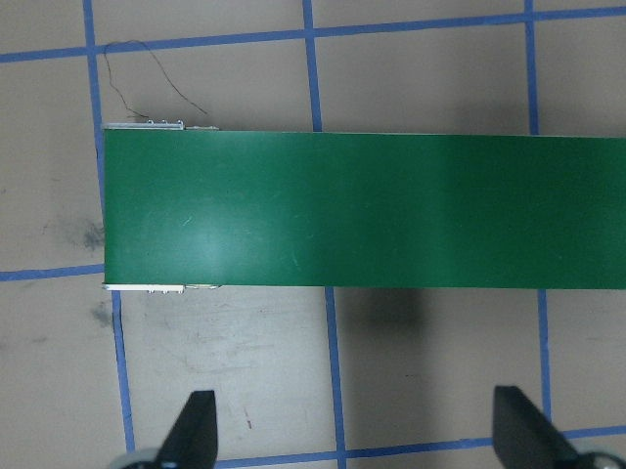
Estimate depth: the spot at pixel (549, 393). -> 52.5 centimetres
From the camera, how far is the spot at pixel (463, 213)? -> 44.7 centimetres
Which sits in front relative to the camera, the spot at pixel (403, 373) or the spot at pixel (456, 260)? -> The spot at pixel (456, 260)
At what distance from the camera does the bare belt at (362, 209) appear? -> 44.5 centimetres
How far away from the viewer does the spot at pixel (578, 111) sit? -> 51.0 centimetres
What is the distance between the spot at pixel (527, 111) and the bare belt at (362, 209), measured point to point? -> 23.3 centimetres
